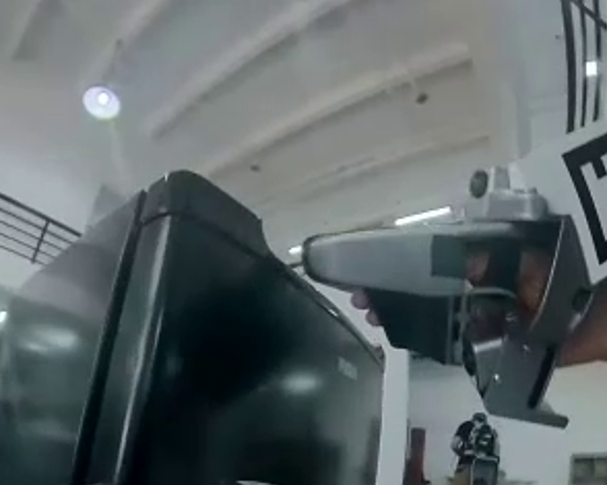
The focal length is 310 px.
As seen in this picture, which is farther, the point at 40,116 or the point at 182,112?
the point at 182,112

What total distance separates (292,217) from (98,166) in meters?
3.90

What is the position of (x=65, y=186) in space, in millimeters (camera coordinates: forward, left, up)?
(3965, 3522, 1091)

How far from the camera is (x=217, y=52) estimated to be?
444.7 cm

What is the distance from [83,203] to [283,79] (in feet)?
12.20

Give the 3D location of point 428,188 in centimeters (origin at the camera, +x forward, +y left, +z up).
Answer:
(634.7, -235.3, 103.7)

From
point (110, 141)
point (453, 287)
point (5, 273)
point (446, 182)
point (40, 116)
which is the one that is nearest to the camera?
point (453, 287)

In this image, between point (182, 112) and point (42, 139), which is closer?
point (42, 139)

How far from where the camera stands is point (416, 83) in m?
5.06

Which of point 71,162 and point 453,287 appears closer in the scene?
point 453,287

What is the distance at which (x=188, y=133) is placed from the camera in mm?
5410

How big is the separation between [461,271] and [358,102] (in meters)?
5.74

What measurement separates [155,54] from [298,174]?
3283mm

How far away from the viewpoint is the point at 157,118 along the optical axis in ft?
16.43

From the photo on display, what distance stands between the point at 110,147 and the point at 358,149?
170.31 inches

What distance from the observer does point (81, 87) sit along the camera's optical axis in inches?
165.05

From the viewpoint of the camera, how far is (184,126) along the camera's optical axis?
17.401 ft

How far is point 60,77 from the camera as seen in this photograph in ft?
12.84

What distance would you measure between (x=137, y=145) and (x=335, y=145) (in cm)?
354.7

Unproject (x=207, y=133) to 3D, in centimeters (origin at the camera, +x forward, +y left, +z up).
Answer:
(549.7, 157.7, 201.1)

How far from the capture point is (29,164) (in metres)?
3.48

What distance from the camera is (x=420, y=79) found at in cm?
499.8

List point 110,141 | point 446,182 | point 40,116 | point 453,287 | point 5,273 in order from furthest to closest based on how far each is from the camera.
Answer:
point 446,182
point 110,141
point 40,116
point 5,273
point 453,287
